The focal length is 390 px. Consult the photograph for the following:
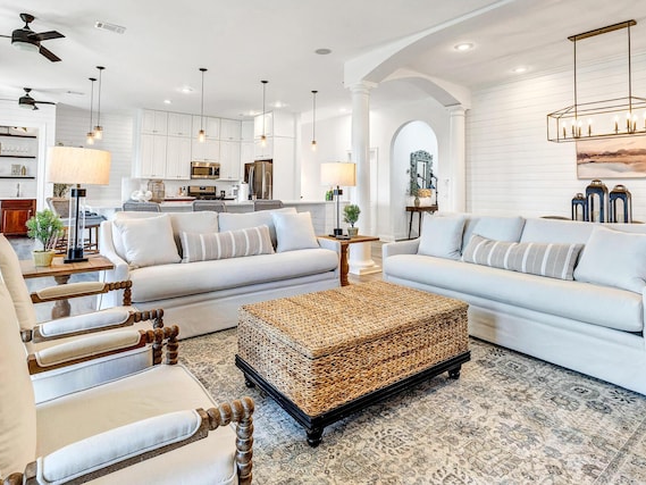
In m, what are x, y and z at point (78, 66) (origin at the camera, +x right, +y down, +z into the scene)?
(-3.53, -2.54, 5.52)

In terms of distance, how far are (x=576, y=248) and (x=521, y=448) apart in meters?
1.74

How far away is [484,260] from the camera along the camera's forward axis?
3333 millimetres

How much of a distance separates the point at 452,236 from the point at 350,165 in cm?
159

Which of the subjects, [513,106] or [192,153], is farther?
[192,153]

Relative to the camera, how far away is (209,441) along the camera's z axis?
42.0 inches

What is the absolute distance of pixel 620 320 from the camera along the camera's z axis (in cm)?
227

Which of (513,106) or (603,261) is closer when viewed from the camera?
(603,261)

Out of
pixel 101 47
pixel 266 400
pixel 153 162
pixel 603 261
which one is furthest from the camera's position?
pixel 153 162

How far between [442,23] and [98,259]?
4.00m

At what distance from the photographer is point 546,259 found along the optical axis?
2.95 meters

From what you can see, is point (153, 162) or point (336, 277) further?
point (153, 162)

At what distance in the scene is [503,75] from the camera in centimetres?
595

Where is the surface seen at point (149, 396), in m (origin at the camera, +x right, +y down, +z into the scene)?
(-0.58, 0.51, 1.27)

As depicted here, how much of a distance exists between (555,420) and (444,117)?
6.25 m

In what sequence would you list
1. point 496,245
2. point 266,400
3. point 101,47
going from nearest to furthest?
1. point 266,400
2. point 496,245
3. point 101,47

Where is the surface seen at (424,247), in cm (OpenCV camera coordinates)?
(101, 4, 396)

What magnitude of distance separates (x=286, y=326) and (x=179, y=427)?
1.05 meters

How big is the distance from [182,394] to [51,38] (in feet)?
13.8

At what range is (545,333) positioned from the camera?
8.61 feet

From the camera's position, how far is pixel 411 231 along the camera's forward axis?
888cm

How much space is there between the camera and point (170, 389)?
1.32 m

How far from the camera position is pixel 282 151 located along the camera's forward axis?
871 cm
